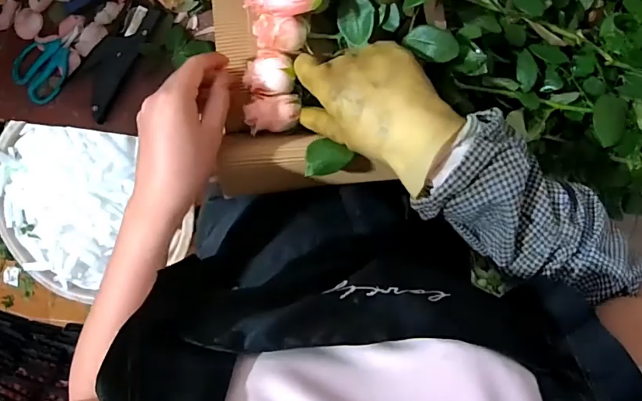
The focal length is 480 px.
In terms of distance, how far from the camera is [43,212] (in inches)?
41.19

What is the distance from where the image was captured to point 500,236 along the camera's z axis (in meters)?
0.340

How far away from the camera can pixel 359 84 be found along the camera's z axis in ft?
1.140

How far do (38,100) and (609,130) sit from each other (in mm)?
697

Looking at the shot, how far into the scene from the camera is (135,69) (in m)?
0.531

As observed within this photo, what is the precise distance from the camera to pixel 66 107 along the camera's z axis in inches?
21.24

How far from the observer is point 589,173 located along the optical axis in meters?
0.525

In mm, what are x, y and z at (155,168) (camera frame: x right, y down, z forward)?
(-127, -24, 351)

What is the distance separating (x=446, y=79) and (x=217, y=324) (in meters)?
0.304

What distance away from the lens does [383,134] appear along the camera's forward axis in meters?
0.349

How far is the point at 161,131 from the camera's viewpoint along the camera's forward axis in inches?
13.69

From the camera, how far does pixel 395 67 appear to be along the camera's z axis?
0.351 metres

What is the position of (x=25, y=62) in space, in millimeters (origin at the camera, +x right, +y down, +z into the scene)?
(-383, -176, 514)

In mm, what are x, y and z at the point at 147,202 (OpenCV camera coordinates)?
(-134, 2, 353)
